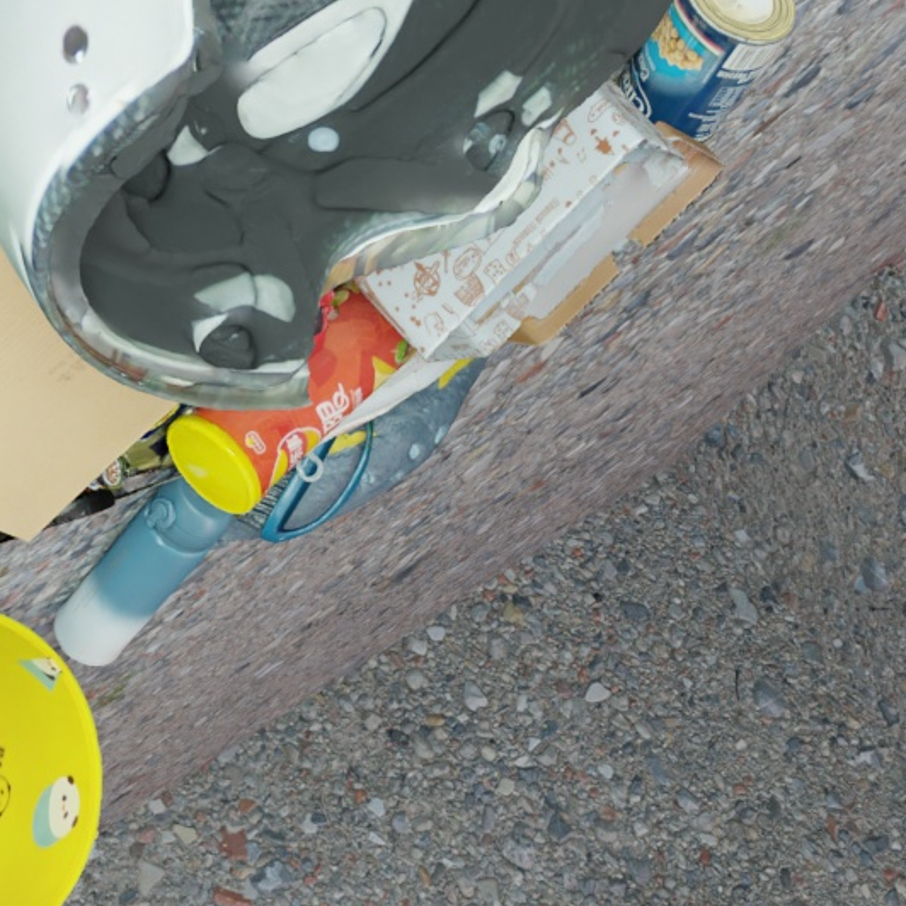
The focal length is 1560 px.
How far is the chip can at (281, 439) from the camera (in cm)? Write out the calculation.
Opposite edges: (188, 485), (377, 308)
Real size parallel to the image plane ≈ 16.6 cm
Size in pixels = √((377 - 188)² + (485 - 308)²) = 259 px
Distance from the camera = focal length × real size / size in pixels = 1560 × 16.6 / 259 = 100.0 cm
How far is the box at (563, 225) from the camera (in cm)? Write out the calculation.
Opposite edges: (406, 343), (671, 129)
Real size parallel to the image plane ≈ 20.8 cm
Size in pixels = √((671 - 406)² + (343 - 129)²) = 341 px
Distance from the camera = focal length × real size / size in pixels = 1560 × 20.8 / 341 = 95.2 cm
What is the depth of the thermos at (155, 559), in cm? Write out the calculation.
Opposite edges: (202, 498), (68, 657)
Real size parallel to the image plane ≈ 16.6 cm
Size in pixels = √((202 - 68)² + (657 - 498)²) = 208 px
Distance from the camera = focal length × real size / size in pixels = 1560 × 16.6 / 208 = 124.5 cm
